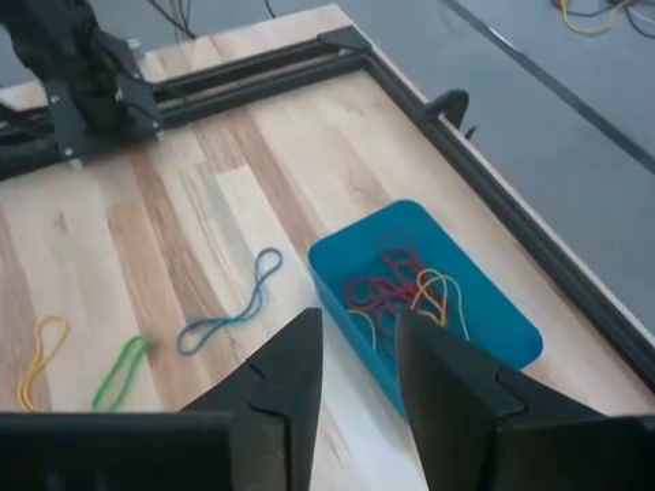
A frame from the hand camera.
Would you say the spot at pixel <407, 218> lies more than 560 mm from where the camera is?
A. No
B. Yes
A.
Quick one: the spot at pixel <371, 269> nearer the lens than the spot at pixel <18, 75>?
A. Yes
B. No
A.
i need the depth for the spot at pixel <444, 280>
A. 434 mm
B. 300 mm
A.
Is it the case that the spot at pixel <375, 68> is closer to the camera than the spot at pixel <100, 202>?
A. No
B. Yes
A.
